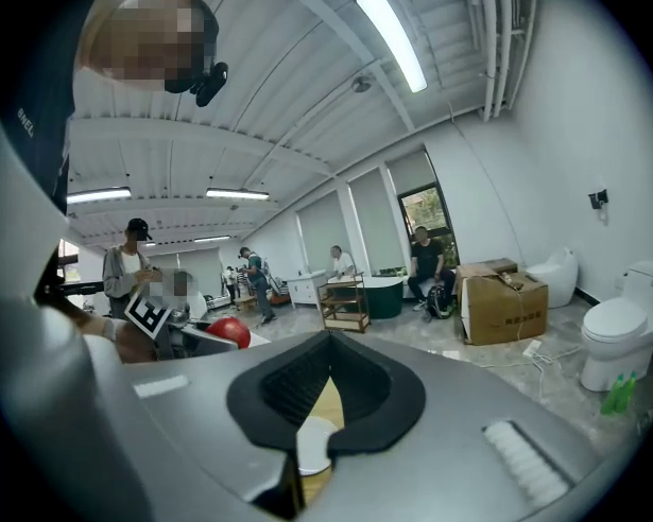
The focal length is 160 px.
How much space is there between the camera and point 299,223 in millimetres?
4181

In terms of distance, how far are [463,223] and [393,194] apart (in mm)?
1244

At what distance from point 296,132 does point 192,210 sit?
3.05m

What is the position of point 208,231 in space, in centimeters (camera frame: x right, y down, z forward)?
(-354.2, -84.3, 417.3)

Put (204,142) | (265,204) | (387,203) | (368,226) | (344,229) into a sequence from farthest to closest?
(265,204) > (344,229) > (368,226) > (387,203) > (204,142)

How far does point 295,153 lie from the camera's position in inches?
88.98

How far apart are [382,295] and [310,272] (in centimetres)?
234.7

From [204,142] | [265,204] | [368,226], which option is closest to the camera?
[204,142]

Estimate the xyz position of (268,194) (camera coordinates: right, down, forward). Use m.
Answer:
(-1.142, -1.281, 2.881)

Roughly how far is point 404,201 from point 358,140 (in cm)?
130.4

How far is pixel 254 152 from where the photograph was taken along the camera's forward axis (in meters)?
1.80

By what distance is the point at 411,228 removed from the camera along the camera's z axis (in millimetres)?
2569

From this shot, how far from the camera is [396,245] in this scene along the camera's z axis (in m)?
2.73

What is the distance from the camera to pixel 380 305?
221.0 centimetres

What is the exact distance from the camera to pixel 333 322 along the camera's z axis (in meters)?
2.33

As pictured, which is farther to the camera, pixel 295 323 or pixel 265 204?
pixel 265 204

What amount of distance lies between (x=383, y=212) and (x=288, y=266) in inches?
119.92

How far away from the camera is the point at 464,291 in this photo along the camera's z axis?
1108 millimetres

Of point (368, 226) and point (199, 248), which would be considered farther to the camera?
point (199, 248)

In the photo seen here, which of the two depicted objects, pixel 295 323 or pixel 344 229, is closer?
pixel 295 323

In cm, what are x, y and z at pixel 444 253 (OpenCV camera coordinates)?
(194.4, -11.6, 228.1)

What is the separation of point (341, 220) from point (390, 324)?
224.6 cm

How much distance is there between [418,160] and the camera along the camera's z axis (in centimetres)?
219.6
